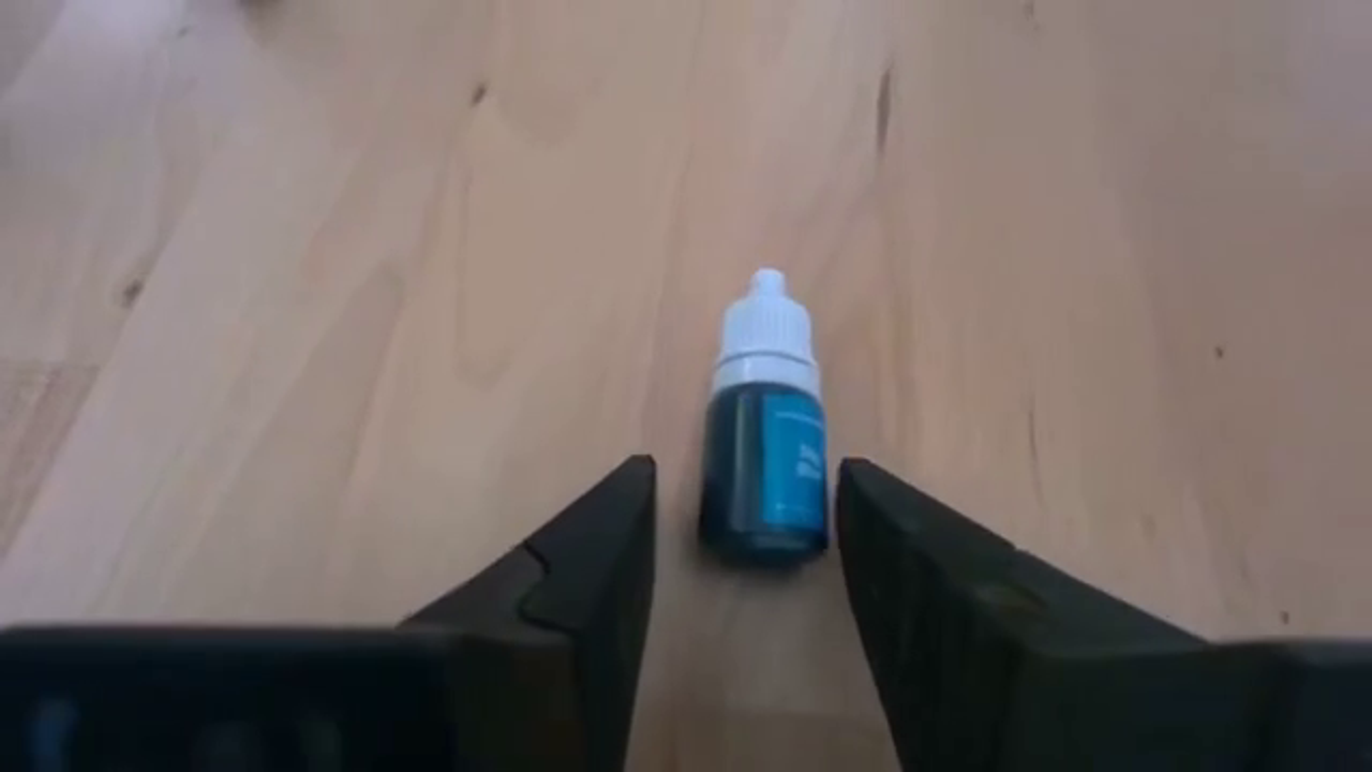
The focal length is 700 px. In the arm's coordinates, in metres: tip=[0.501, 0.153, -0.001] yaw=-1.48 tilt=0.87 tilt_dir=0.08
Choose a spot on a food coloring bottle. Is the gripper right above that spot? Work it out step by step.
Food coloring bottle: pixel (766, 438)
Where the gripper would land: (751, 506)
Gap right in the picture ~ 0.000 m
Gap up in the picture ~ 0.005 m
Picture right, in the arm's axes = (cos(yaw), sin(yaw)) = (cos(-1.48), sin(-1.48)) = (0.091, -0.996)
Picture up, in the arm's axes = (-sin(yaw), cos(yaw)) = (0.996, 0.091)
Move = gap right * picture right + gap up * picture up = 0.000 * (0.091, -0.996) + 0.005 * (0.996, 0.091) = (0.005, 0.000) m
Target = tip + move = (0.501, 0.153) + (0.005, 0.000) = (0.506, 0.153) m
Length of the move = sqrt(0.005**2 + 0.000**2) = 0.005 m
Lined up (within 0.02 m)? 0.005 < 0.02, so yes
